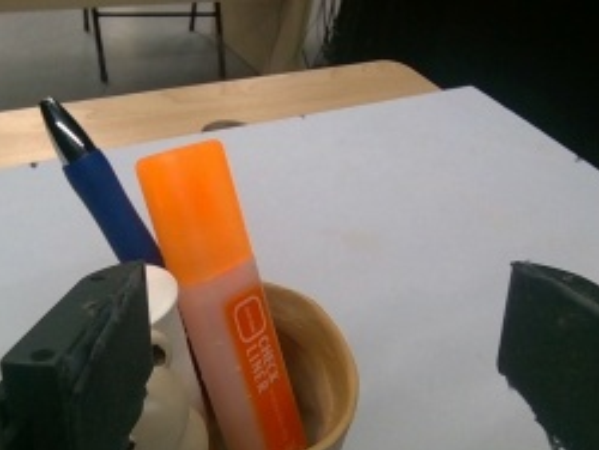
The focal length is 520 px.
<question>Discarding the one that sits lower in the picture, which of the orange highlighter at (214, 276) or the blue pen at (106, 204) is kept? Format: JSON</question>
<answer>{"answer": "the blue pen"}</answer>
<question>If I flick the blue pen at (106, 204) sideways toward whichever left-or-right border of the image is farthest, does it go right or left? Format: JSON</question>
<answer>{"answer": "right"}</answer>
